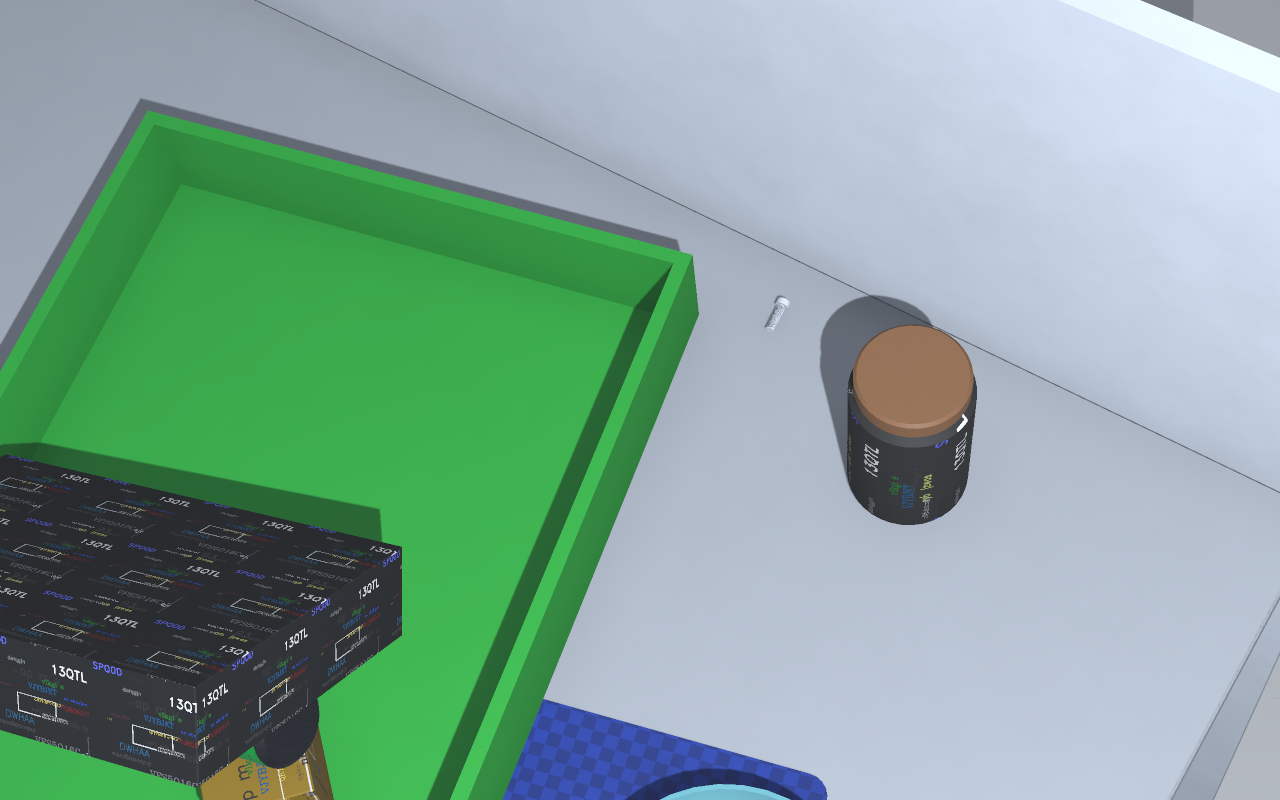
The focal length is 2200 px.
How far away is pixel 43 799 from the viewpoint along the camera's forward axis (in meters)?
1.36

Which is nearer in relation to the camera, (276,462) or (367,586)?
(367,586)

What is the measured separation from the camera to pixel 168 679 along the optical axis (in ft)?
3.64

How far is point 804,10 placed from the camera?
1270mm

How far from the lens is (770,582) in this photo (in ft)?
4.58

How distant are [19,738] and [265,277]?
358 millimetres

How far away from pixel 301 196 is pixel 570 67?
212 mm

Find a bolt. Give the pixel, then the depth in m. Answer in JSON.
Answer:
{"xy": [778, 312], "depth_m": 1.483}

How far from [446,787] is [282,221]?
441 millimetres

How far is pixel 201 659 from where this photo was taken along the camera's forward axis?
1131mm

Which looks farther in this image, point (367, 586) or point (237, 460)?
point (237, 460)

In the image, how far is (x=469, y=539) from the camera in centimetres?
142.2

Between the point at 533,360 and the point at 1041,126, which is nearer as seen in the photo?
the point at 1041,126

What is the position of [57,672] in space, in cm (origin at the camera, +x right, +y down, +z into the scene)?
(-30.1, 14.1, 113.9)

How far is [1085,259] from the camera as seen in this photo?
51.68 inches

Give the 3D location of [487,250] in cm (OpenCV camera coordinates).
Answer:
(-10.4, -10.2, 150.1)

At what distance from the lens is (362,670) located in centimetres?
138.4

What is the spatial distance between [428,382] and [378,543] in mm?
225
